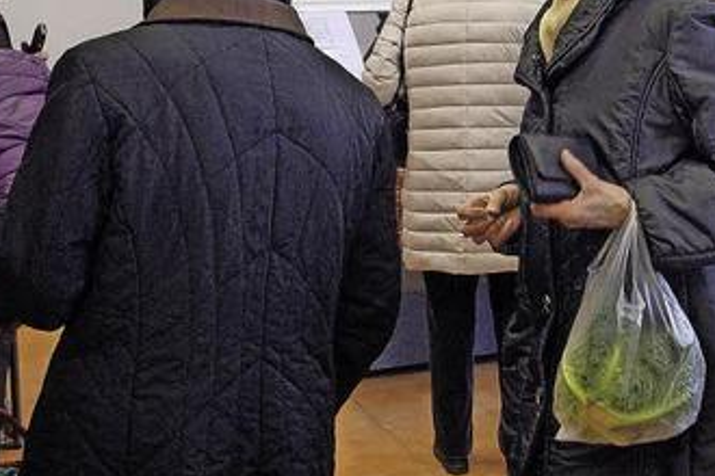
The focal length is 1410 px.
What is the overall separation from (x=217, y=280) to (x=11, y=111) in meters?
0.81

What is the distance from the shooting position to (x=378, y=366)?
4.79 meters

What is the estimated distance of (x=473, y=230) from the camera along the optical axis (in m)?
2.19

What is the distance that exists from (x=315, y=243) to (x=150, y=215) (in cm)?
21

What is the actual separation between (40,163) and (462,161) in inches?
84.0

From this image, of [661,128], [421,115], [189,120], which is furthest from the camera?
[421,115]

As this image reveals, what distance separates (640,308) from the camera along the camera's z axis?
1.87 metres

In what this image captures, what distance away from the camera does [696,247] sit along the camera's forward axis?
6.09 ft

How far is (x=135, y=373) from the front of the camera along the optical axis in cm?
165

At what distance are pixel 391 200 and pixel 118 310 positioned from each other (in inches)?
16.2

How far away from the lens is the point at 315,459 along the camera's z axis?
1787mm

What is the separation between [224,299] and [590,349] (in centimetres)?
55

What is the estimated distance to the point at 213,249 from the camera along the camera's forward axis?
164 centimetres

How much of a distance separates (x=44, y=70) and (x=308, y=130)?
91 cm

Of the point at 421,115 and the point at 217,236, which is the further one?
the point at 421,115

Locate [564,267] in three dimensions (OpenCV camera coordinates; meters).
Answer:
(0.29, 0.04, 2.01)

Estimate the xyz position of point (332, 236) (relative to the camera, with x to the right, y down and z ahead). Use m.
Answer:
(-0.03, 0.00, 1.74)

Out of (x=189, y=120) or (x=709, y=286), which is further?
(x=709, y=286)

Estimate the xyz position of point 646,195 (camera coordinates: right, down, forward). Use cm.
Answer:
(38, -6, 187)

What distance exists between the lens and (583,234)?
1978mm

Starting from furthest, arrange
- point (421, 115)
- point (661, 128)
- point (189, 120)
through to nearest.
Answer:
point (421, 115)
point (661, 128)
point (189, 120)

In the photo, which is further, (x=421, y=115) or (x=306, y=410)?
(x=421, y=115)

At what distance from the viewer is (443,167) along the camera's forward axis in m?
3.67
